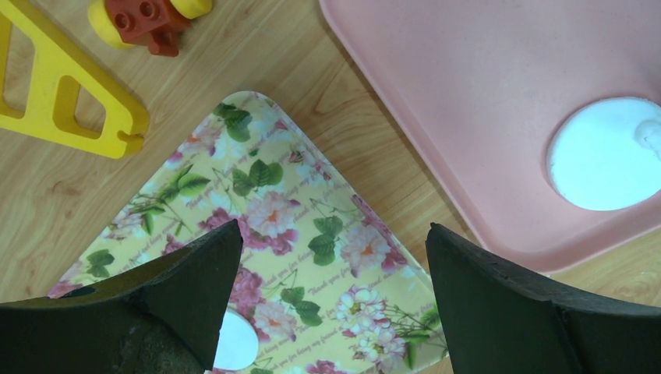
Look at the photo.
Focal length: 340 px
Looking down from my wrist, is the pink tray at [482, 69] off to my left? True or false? False
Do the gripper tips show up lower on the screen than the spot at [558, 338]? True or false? False
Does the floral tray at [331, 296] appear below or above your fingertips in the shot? Below
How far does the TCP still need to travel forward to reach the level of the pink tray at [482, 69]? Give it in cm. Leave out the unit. 8.2
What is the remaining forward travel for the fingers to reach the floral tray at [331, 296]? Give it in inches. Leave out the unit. 0.4
